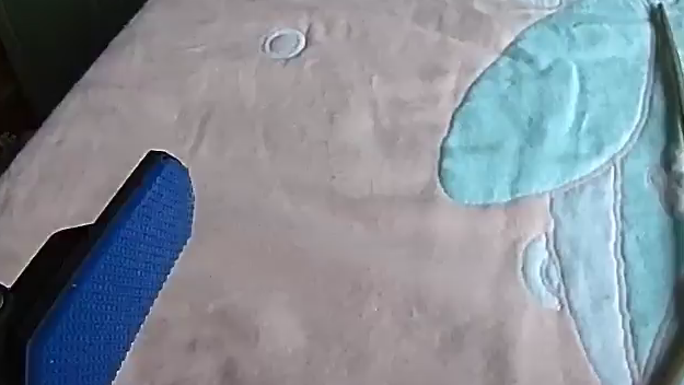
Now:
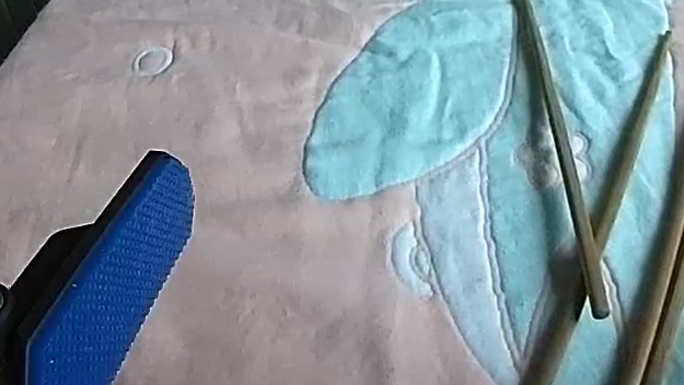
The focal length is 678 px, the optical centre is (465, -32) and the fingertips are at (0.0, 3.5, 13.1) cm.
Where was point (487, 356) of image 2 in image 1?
[608, 374]
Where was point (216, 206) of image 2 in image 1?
[348, 198]
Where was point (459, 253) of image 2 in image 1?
[589, 269]
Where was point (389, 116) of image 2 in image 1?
[527, 124]
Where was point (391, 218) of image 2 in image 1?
[524, 227]
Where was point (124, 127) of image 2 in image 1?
[252, 108]
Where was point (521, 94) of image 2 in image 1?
[657, 115]
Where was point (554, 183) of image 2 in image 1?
out of view
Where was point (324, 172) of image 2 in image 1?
[460, 174]
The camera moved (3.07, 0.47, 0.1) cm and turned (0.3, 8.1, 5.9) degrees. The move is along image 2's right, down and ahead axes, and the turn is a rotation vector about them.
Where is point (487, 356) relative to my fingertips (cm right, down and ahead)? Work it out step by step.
In image 1: (608, 374)
Lens distortion: too large to triangulate
Estimated depth ≈ 22.7 cm
Right of the camera ≈ 0.8 cm
Down from the camera ≈ 14.8 cm
From the fingertips = (right, down, depth) - fingertips = (0.8, 14.8, 22.7) - (0.0, 3.5, 13.1) = (0.8, 11.3, 9.6) cm
Between the fingers? no
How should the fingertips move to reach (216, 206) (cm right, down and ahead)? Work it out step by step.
In image 1: (348, 198)
Lens distortion: too large to triangulate
Estimated depth ≈ 28.3 cm
Right of the camera ≈ -11.5 cm
Down from the camera ≈ 11.0 cm
From the fingertips = (right, down, depth) - fingertips = (-11.5, 11.0, 28.3) - (0.0, 3.5, 13.1) = (-11.5, 7.5, 15.2) cm
Between the fingers? no
